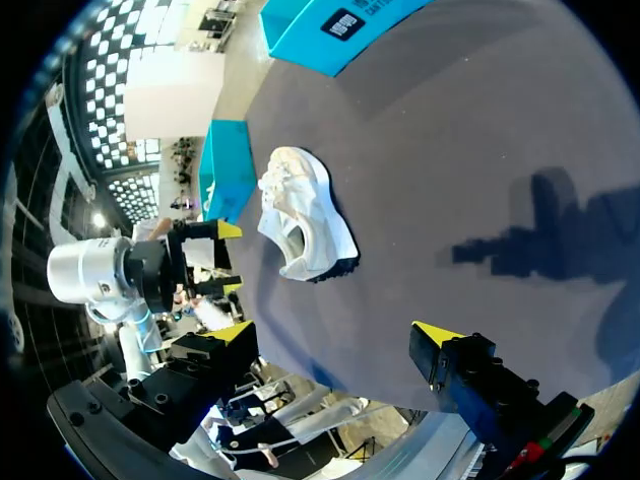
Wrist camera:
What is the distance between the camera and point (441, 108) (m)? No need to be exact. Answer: I'd say 0.20 meters.
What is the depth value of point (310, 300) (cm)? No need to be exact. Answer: About 49 centimeters from the camera.
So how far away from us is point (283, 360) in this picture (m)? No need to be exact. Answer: The camera is 0.71 meters from point (283, 360).
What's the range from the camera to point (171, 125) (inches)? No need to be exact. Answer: Somewhere near 174 inches.
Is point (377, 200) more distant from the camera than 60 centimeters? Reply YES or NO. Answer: NO
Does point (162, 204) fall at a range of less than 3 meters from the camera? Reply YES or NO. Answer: NO
